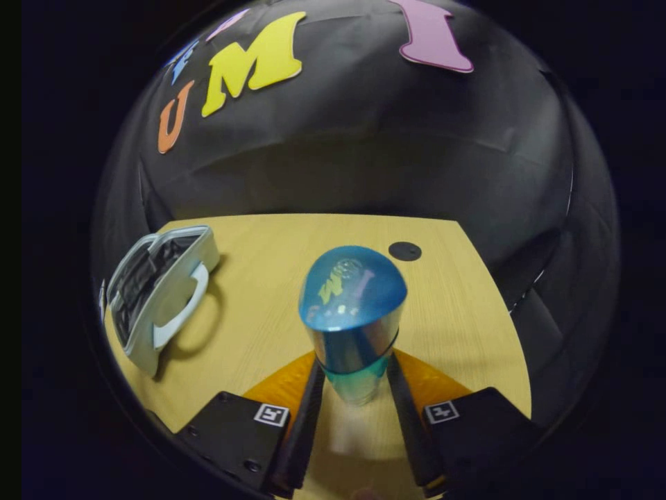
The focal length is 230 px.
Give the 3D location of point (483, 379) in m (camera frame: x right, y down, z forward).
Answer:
(0.161, 0.155, 0.167)

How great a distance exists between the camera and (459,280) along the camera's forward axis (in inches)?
12.46

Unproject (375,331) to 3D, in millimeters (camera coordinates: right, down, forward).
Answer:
(15, 32, 74)

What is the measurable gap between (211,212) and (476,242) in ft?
2.82

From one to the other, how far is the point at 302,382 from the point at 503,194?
0.67m

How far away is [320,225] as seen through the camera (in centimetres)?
52.2

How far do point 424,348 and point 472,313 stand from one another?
0.10 meters

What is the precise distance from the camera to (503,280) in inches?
25.68

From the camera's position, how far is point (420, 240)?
0.43m

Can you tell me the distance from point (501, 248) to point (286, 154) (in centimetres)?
70.5

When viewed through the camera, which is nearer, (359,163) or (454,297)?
(454,297)

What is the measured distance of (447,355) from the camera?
0.677 ft

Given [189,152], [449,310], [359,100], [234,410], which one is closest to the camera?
[234,410]

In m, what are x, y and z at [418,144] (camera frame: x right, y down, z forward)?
(0.201, -0.297, 0.477)

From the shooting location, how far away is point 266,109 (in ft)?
1.54

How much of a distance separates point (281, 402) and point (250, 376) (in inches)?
6.61

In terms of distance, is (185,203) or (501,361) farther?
(185,203)

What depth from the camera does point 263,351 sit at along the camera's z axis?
24.0 centimetres

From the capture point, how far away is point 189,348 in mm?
242

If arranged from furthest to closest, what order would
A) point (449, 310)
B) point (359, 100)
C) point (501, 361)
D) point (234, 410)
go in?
point (359, 100)
point (449, 310)
point (501, 361)
point (234, 410)

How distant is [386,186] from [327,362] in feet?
1.79

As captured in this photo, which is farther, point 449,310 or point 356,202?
point 356,202

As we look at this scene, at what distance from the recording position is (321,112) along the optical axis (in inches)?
18.61
